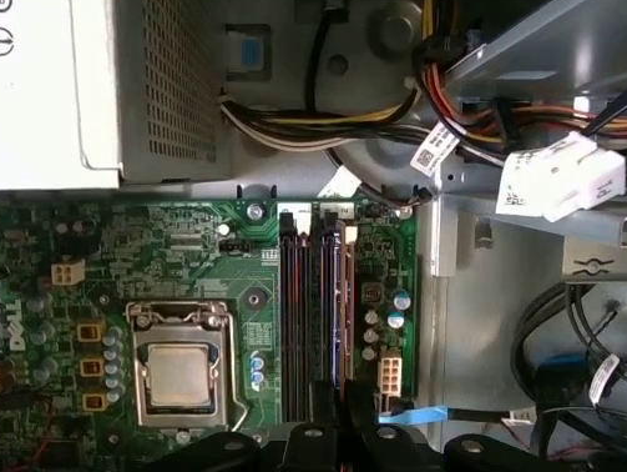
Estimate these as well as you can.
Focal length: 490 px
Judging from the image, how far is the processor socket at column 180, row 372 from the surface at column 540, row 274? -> Best guess: 0.195 meters.
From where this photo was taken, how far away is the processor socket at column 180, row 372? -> Its depth is about 0.243 meters.
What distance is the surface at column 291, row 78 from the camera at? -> 0.241 meters or so.
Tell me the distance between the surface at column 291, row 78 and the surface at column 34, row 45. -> It comes to 0.160 meters.
